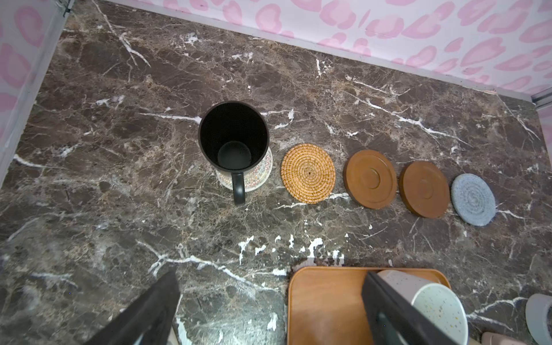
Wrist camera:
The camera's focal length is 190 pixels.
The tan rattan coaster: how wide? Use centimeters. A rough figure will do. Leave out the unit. 10
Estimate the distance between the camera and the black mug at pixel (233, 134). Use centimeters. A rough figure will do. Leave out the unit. 32
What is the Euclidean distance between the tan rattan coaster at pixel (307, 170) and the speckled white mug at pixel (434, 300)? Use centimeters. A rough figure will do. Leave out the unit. 25
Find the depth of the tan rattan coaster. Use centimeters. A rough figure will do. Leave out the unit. 36
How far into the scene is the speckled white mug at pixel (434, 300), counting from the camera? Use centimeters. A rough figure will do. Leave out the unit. 28
